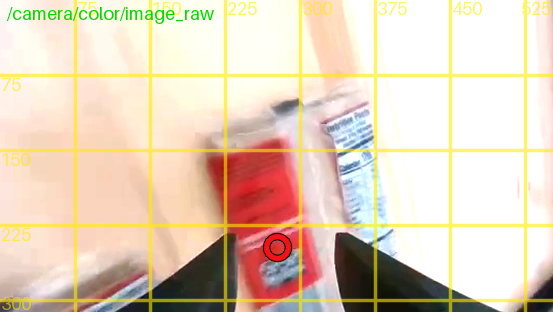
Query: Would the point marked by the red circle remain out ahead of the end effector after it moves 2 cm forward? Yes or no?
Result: Yes
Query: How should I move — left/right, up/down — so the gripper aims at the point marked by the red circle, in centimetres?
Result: 0.1 cm to the left and 3.6 cm down
